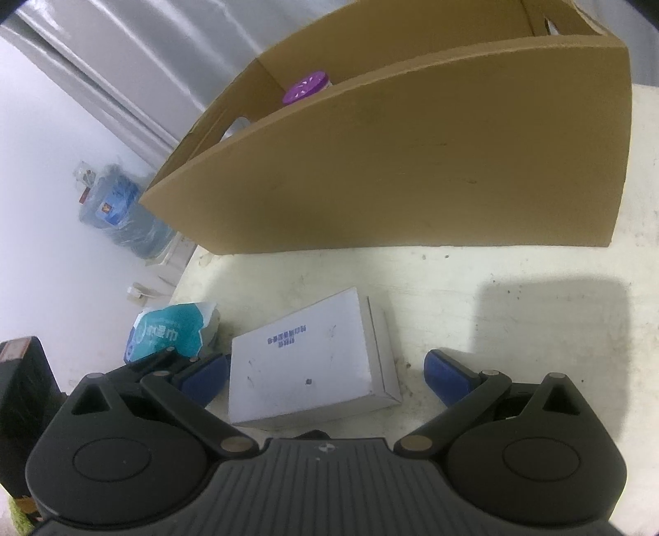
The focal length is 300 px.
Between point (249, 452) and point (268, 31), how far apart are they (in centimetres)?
59.3

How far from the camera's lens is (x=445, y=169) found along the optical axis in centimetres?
11.8

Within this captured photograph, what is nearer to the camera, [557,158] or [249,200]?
[557,158]

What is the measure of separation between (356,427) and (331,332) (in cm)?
5.2

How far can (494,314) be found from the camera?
0.14 m

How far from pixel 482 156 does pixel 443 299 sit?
0.268 ft

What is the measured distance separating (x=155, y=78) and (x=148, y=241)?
776 millimetres

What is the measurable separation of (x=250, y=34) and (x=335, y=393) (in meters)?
0.67

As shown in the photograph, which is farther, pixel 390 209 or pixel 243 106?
pixel 243 106

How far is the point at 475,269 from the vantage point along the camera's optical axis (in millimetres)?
152

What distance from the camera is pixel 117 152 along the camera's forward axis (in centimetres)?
101.1

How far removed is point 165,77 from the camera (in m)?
0.47

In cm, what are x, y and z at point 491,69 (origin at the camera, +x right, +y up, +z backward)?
(5.2, 6.7, -6.6)

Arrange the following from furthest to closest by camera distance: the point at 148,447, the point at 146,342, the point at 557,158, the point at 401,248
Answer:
the point at 146,342, the point at 401,248, the point at 557,158, the point at 148,447

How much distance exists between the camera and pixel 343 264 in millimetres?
216

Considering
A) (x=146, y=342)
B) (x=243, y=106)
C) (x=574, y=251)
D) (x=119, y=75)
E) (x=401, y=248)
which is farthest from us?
(x=119, y=75)

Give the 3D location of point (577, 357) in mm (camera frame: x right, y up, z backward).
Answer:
(118, -35, -101)

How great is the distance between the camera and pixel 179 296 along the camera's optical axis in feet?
1.18

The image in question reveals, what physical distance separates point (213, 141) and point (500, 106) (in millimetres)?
336

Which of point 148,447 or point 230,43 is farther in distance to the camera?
point 230,43

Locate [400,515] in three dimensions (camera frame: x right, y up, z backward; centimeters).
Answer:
(1.2, -3.7, -3.6)

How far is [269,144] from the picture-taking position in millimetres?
141

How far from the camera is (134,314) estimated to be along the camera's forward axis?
4.068 ft
